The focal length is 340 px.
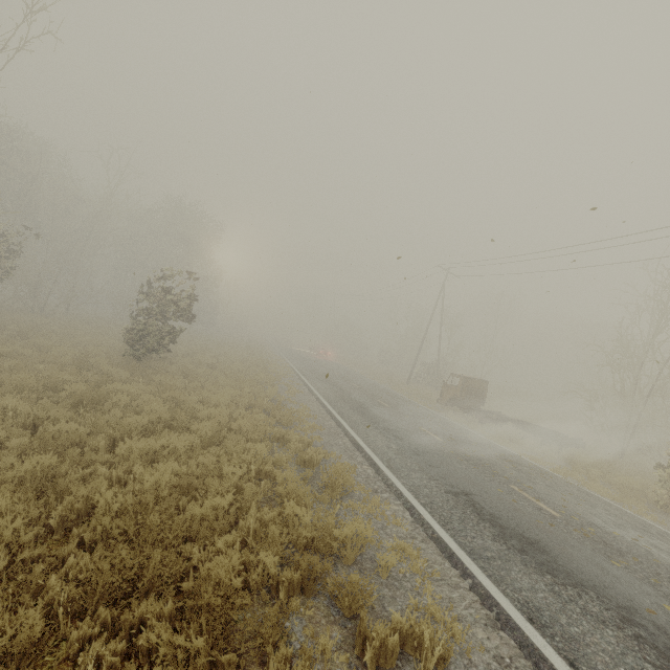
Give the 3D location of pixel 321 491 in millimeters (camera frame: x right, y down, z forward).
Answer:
(-284, 3402, 7281)

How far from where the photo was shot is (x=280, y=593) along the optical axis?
400 cm

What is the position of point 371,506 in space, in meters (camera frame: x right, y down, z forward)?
(0.74, 3.48, 6.82)

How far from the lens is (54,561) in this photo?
416 cm

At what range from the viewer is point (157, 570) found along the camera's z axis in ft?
13.4

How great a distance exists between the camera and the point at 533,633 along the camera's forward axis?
14.1 feet

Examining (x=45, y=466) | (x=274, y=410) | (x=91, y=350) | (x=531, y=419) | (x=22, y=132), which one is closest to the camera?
(x=45, y=466)

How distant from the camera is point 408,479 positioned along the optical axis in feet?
27.8

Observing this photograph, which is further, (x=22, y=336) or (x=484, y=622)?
(x=22, y=336)

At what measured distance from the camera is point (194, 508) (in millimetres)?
5367

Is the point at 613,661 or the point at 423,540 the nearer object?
the point at 613,661

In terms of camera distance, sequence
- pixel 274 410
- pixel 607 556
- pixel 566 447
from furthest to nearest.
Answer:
pixel 566 447 > pixel 274 410 > pixel 607 556

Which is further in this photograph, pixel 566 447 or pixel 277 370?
pixel 277 370

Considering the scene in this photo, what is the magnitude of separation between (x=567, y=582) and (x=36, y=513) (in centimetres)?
798

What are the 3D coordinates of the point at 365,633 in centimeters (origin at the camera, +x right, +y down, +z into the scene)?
(34, 328, 368)

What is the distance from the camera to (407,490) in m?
7.88

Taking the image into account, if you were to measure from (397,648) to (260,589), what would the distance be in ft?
5.85

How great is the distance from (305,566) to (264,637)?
919 millimetres

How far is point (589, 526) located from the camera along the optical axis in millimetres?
7750

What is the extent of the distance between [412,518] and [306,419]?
658 cm

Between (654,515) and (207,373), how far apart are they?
57.4 feet
